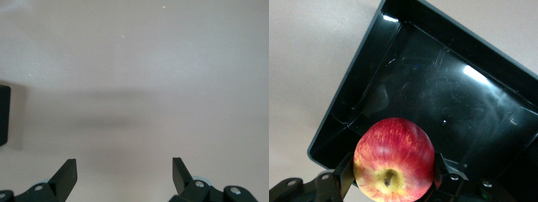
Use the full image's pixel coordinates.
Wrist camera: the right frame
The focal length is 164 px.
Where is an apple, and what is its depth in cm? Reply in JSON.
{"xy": [394, 157], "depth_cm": 12.3}
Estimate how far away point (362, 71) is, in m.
0.225
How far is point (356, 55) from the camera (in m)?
0.181
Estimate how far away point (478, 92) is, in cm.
27.5
